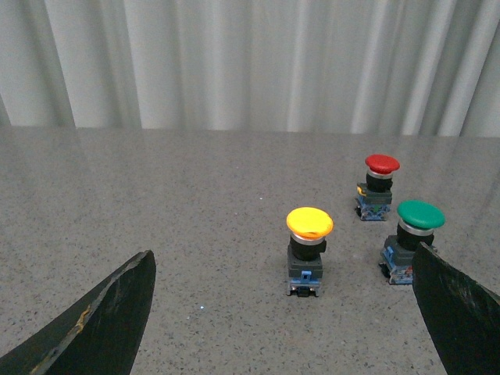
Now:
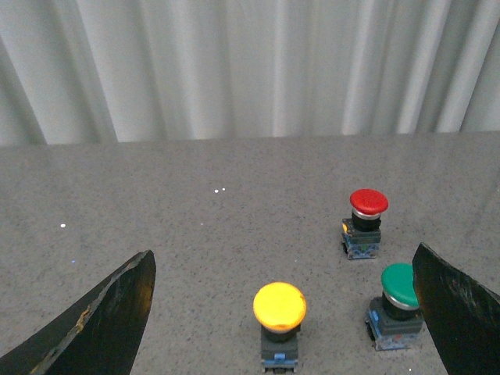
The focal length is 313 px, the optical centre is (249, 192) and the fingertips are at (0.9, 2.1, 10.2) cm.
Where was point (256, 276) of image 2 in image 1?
[278, 228]
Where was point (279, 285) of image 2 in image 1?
[308, 208]
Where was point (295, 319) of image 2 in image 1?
[324, 230]
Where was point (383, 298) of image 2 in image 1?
[399, 230]
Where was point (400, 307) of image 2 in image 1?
[415, 233]
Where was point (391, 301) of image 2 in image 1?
[406, 229]
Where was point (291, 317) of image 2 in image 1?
[321, 228]
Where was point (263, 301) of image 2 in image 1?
[295, 217]
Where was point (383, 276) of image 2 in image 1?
[399, 208]
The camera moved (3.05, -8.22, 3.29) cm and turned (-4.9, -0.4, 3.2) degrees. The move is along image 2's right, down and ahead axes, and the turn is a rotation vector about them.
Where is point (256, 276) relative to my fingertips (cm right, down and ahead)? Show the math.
In image 1: (278, 228)
Lens distortion: small
With the camera's turn undone = (278, 228) rotated by (4.9, 0.4, -3.2) degrees = (281, 199)
Disparity in y = 199 - 276 = -77 px
Pixels from centre = 199 - 192 = 7 px
Depth = (focal length · move down - pixels from centre · move ahead) / disparity = (313 · (-8.22) - 7 · 3.29) / (-77) = (-2572.86 - 23.03) / (-77) = -2595.89 / (-77) = 33.7 cm
Right of the camera = (x - centre x) · depth / focal length = (256 - 249) · 33.7 / 313 = 0.8 cm
Down from the camera = (y - centre y) · depth / focal length = (276 - 192) · 33.7 / 313 = 9.0 cm
Offset = (right, down, depth) - fingertips = (0.8, 9.0, 33.7) - (0.9, 2.1, 10.2) = (-0.1, 6.9, 23.5) cm
Would the fingertips close on that exact spot? no
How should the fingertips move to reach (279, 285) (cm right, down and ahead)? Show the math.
In image 1: (308, 208)
Lens distortion: small
With the camera's turn undone = (308, 208) rotated by (4.9, 0.4, -3.2) degrees = (310, 178)
Disparity in y = 178 - 285 = -107 px
Pixels from centre = 178 - 192 = -14 px
Depth = (focal length · move down - pixels from centre · move ahead) / disparity = (313 · (-8.22) - (-14) · 3.29) / (-107) = (-2572.86 - (-46.06)) / (-107) = -2526.8 / (-107) = 23.6 cm
Right of the camera = (x - centre x) · depth / focal length = (279 - 249) · 23.6 / 313 = 2.3 cm
Down from the camera = (y - centre y) · depth / focal length = (285 - 192) · 23.6 / 313 = 7.0 cm
Offset = (right, down, depth) - fingertips = (2.3, 7.0, 23.6) - (0.9, 2.1, 10.2) = (1.4, 4.9, 13.4) cm
Would the fingertips close on that exact spot? no
